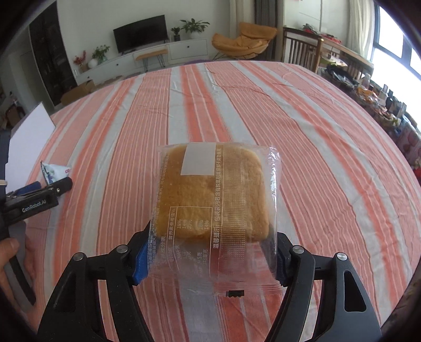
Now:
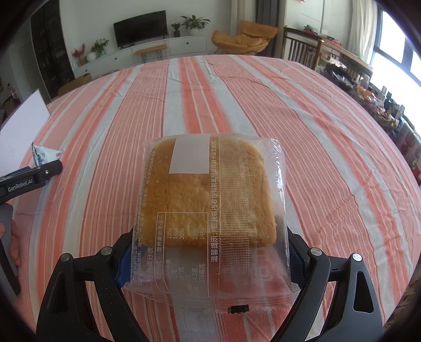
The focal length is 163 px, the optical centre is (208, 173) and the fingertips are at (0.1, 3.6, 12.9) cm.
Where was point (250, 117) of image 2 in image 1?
[251, 130]
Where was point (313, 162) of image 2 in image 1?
[312, 174]
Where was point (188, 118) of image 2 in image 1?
[192, 135]
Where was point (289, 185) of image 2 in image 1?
[287, 198]
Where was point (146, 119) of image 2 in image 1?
[151, 134]
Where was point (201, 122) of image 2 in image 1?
[204, 139]
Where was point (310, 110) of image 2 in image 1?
[311, 119]
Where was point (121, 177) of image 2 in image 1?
[131, 191]
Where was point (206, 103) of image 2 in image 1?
[209, 117]
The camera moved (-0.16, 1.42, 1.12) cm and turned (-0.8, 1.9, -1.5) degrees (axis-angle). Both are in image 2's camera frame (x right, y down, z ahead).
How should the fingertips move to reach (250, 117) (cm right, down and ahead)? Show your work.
Match in image 1: (251, 130)
Lens distortion: too large to triangulate
Depth by eye ≈ 19.8 cm
Right of the camera ≈ 5.4 cm
Down from the camera ≈ -7.3 cm
From the fingertips = (right, down, depth) - fingertips = (5.4, -7.3, 19.8) - (0.1, 3.6, 12.9) = (5.3, -10.9, 6.9) cm
Is that point where the fingertips would close? no
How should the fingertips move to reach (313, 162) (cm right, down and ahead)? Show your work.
Match in image 1: (312, 174)
Lens distortion: too large to triangulate
Depth by eye ≈ 15.2 cm
Right of the camera ≈ 11.6 cm
Down from the camera ≈ -1.3 cm
From the fingertips = (right, down, depth) - fingertips = (11.6, -1.3, 15.2) - (0.1, 3.6, 12.9) = (11.5, -4.9, 2.3) cm
Is that point where the fingertips would close? no
